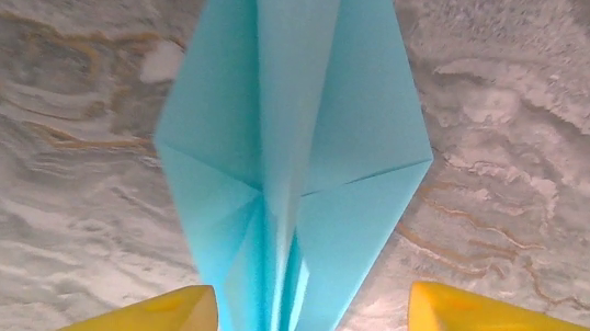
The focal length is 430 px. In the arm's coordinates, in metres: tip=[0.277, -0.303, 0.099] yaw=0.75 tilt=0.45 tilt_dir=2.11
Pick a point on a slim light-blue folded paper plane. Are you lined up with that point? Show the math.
Slim light-blue folded paper plane: pixel (293, 123)
Where the gripper would land: (293, 244)
Offset right in the image ~ 0.000 m
Offset up in the image ~ 0.042 m
Image right, in the arm's axes = (cos(yaw), sin(yaw)) = (cos(0.75), sin(0.75)) = (0.732, 0.682)
Image up, in the arm's axes = (-sin(yaw), cos(yaw)) = (-0.682, 0.732)
Move = offset right * image right + offset up * image up = 0.000 * (0.732, 0.682) + 0.042 * (-0.682, 0.732) = (-0.029, 0.031) m
Goal = tip + move = (0.277, -0.303) + (-0.029, 0.031) = (0.248, -0.272) m
Length of the move = sqrt((-0.029)**2 + 0.031**2) = 0.042 m
Lined up (within 0.02 m)? 0.042 >= 0.02, so no
